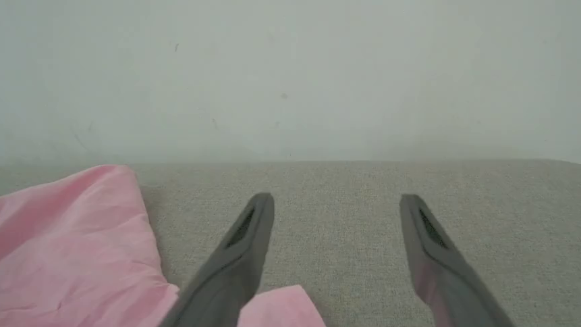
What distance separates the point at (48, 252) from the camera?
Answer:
Approximately 281 mm.
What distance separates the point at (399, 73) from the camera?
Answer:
Approximately 495 mm.
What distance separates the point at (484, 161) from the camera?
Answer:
Approximately 419 mm.
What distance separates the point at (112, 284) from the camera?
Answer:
Approximately 248 mm.
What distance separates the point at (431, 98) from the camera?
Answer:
Approximately 508 mm.
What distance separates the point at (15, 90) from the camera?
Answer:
Approximately 623 mm.
